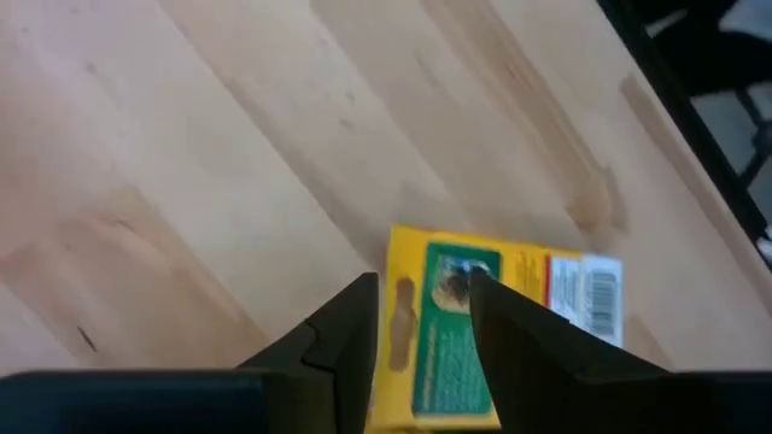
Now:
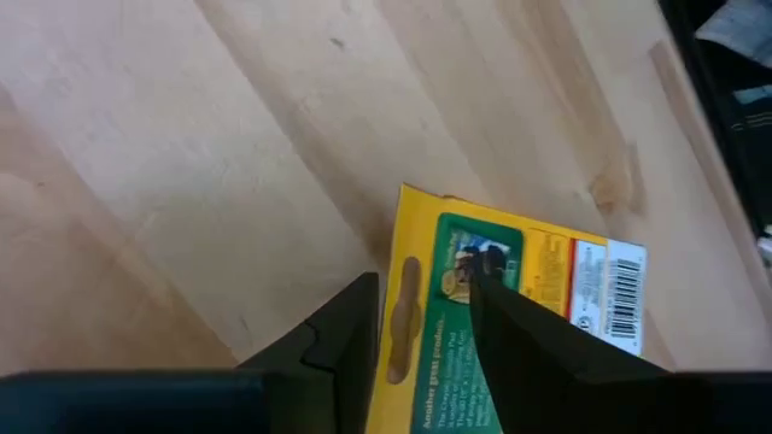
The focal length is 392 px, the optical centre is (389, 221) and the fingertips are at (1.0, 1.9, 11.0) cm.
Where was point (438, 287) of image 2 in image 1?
[429, 300]
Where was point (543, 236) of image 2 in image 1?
[520, 256]
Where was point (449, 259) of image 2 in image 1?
[438, 278]
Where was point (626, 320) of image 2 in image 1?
[604, 323]
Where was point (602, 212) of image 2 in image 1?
[582, 231]
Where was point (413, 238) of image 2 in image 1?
[404, 263]
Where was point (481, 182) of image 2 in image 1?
[465, 212]
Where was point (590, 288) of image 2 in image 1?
[567, 296]
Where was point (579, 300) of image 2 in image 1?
[557, 307]
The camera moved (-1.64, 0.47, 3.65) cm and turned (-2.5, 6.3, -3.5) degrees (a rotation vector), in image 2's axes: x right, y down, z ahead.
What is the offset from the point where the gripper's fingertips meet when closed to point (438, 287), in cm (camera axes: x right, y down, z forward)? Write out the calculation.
Match in image 1: (429, 300)
Lens distortion: small
Corrected for the turn = (429, 300) rotated by (2.5, -6.3, 3.5) degrees = (381, 283)
Shift in x = 381 - 438 = -57 px
Pixels from centre = 381 - 389 = -8 px
Depth = (focal length * move right - pixels from centre * move ahead) / shift = (392 * (-1.64) - (-8) * 3.65) / (-57) = (-642.88 - (-29.2)) / (-57) = -613.68 / (-57) = 10.8 cm
Right of the camera = (x - centre x) * depth / focal length = (438 - 389) * 10.8 / 392 = 1.4 cm
Down from the camera = (y - centre y) * depth / focal length = (287 - 221) * 10.8 / 392 = 1.8 cm
From the fingertips = (right, down, depth) - fingertips = (1.4, 1.8, 10.8) - (1.0, 1.9, 11.0) = (0.4, -0.1, -0.2) cm
Between the fingers? yes
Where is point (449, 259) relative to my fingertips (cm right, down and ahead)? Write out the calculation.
Match in image 1: (438, 278)
Lens distortion: small
Corrected for the turn = (438, 278) rotated by (2.5, -6.3, 3.5) degrees = (392, 262)
Shift in x = 392 - 449 = -57 px
Pixels from centre = 392 - 389 = 3 px
Depth = (focal length * move right - pixels from centre * move ahead) / shift = (392 * (-1.64) - 3 * 3.65) / (-57) = (-642.88 - 10.95) / (-57) = -653.83 / (-57) = 11.5 cm
Right of the camera = (x - centre x) * depth / focal length = (449 - 389) * 11.5 / 392 = 1.8 cm
Down from the camera = (y - centre y) * depth / focal length = (259 - 221) * 11.5 / 392 = 1.1 cm
From the fingertips = (right, down, depth) - fingertips = (1.8, 1.1, 11.5) - (1.0, 1.9, 11.0) = (0.8, -0.8, 0.5) cm
Between the fingers? maybe
